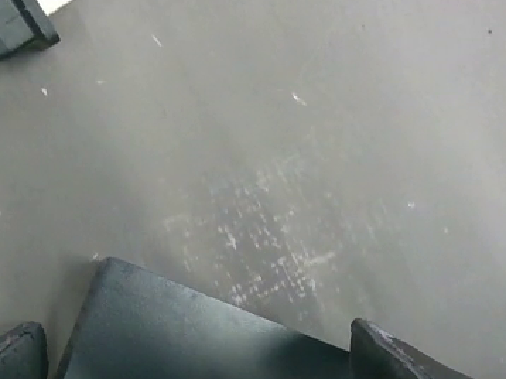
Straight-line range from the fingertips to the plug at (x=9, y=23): 0.09 m.
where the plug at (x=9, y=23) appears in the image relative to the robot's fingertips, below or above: Above.
